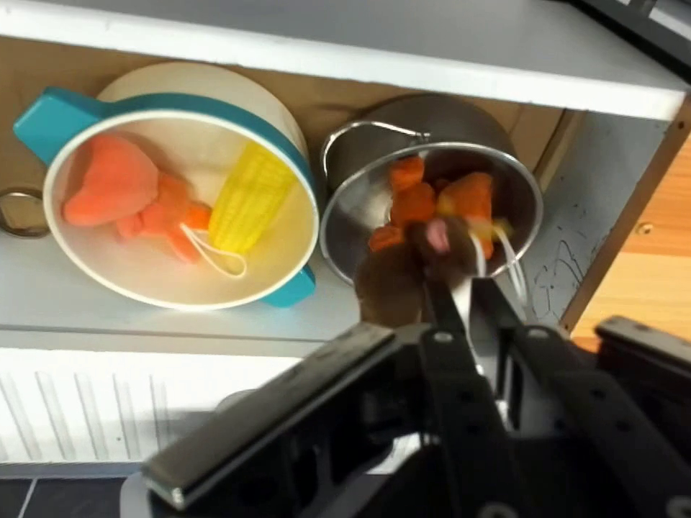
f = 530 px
<question>How far from the camera would you say the metal pot at <464, 124> is (centimeters)?</question>
<answer>27.0 cm</answer>
<question>How far from the camera would you say the cream pot at <201, 81> is (centimeters)?</question>
<answer>24.7 cm</answer>
<question>How far from the camera would you say the point at <177, 280> is (centimeters)?</question>
<answer>29.9 cm</answer>
<question>How far from the camera would you say the point at <193, 247> is (centimeters)?</question>
<answer>31.0 cm</answer>
<question>How far from the camera would you say the point at <579, 61> is (centimeters)?</question>
<answer>23.0 cm</answer>
<question>How far from the camera would you say the point at <567, 367> is (centimeters)?</question>
<answer>10.6 cm</answer>
<question>Work out how far the point at <95, 433> is from the camera's viewpoint. Report lengths in centimeters.</question>
<answer>31.1 cm</answer>
<question>What depth would a depth sensor at the camera report for the point at <193, 334> (centimeters)?</question>
<answer>28.5 cm</answer>
